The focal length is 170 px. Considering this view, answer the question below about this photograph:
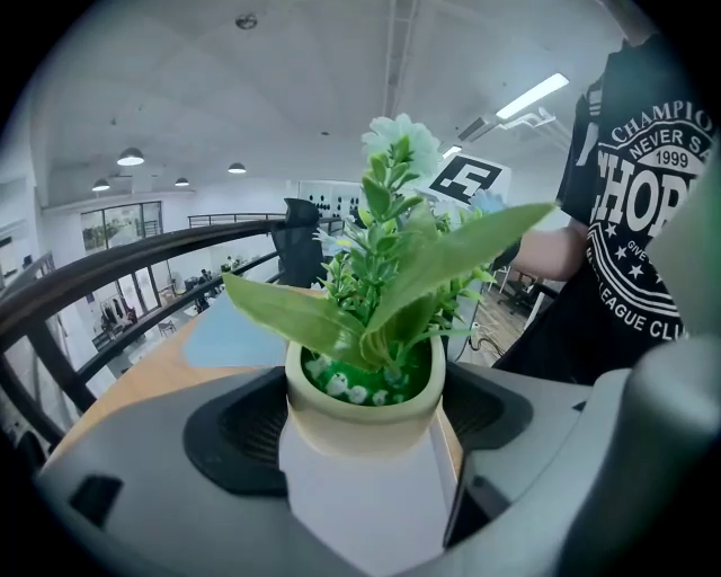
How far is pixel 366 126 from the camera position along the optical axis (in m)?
3.543

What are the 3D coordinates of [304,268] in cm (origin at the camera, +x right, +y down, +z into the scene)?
(-39.4, -10.5, 110.9)

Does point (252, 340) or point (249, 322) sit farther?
point (249, 322)

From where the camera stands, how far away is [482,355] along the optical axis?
1.479 m

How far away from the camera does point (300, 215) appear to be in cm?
102.4

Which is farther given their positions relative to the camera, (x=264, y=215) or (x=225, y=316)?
(x=264, y=215)

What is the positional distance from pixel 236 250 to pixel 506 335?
27.625 ft

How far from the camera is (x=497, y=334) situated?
1.827m

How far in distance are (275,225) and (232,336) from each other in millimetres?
736

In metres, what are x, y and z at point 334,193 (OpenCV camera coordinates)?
(-1.279, -3.999, 6.879)

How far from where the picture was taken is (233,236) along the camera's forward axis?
662 millimetres

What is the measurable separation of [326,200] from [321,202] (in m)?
0.230

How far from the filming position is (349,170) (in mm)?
5280

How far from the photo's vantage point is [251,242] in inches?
233.01

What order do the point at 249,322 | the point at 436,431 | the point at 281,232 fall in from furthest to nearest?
the point at 281,232
the point at 249,322
the point at 436,431

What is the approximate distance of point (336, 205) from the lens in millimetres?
7173

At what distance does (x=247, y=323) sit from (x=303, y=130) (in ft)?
18.809

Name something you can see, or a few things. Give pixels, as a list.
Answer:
- potted flower (364,388)
- marker cube (466,182)
